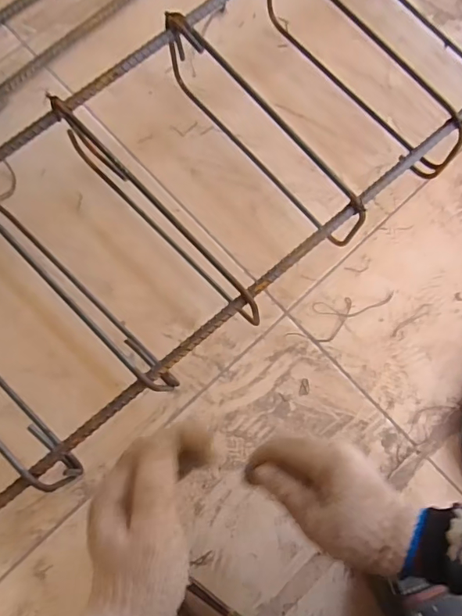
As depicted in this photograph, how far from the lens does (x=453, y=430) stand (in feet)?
1.700

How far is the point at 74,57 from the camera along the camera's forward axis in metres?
0.689

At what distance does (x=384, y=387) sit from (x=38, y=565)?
45.8 cm

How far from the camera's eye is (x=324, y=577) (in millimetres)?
487

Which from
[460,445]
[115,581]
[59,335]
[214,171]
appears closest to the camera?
[115,581]

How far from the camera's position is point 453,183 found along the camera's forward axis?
0.608 meters

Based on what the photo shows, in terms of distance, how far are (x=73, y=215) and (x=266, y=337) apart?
293mm

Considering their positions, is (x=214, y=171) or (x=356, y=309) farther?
(x=214, y=171)

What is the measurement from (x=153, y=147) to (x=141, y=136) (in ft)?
0.070

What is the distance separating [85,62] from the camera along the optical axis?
2.247 ft

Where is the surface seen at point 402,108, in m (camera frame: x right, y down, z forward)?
(0.242, -0.271, 0.644)

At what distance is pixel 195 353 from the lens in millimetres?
567

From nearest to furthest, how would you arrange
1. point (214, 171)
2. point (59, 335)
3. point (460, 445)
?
point (460, 445) < point (59, 335) < point (214, 171)

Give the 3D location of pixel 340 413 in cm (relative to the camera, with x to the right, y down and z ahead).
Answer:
(13.8, 13.3, 53.7)

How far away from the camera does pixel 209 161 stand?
2.100ft

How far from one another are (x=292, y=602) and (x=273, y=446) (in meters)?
0.272

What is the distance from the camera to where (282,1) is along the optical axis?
689mm

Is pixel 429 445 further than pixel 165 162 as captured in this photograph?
No

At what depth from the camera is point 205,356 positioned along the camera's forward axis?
0.567 metres

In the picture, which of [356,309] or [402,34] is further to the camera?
[402,34]

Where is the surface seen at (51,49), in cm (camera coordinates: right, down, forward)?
(-23.5, -34.1, 69.6)

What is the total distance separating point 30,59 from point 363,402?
2.095 ft

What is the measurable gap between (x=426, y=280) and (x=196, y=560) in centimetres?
44.9
